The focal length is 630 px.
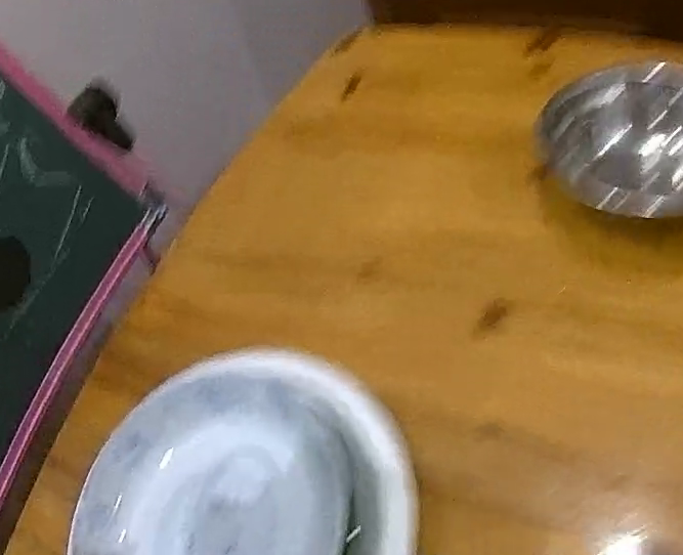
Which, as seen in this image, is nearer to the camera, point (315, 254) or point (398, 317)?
point (398, 317)

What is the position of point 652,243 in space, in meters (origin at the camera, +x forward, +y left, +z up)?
(0.358, -0.191, 0.028)

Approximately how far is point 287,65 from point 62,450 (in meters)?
1.192

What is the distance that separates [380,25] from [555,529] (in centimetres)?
167.5

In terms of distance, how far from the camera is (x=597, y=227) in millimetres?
380

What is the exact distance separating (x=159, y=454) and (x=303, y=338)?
117 mm

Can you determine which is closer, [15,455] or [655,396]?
[655,396]

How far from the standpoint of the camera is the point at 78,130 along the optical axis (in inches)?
28.76

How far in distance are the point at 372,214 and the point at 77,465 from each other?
0.278 m

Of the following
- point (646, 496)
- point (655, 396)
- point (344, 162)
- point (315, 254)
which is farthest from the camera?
point (344, 162)

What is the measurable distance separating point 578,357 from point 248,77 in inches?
46.51

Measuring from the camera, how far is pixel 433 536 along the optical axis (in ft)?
0.950

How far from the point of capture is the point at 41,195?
0.698 meters

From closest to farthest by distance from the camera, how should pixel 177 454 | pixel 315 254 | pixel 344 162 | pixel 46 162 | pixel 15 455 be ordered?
pixel 177 454, pixel 315 254, pixel 344 162, pixel 15 455, pixel 46 162

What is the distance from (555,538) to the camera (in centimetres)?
26.6

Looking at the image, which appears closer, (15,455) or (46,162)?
(15,455)

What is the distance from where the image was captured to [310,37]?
149.2cm

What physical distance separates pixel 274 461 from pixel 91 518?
12.6 centimetres

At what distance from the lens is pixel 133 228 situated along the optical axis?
0.779 meters

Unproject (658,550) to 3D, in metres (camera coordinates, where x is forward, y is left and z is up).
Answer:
(0.243, -0.146, -0.125)

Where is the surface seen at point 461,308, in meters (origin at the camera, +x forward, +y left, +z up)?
(0.374, -0.072, -0.019)

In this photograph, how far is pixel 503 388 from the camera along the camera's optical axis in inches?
12.97

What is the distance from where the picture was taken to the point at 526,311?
35.6cm
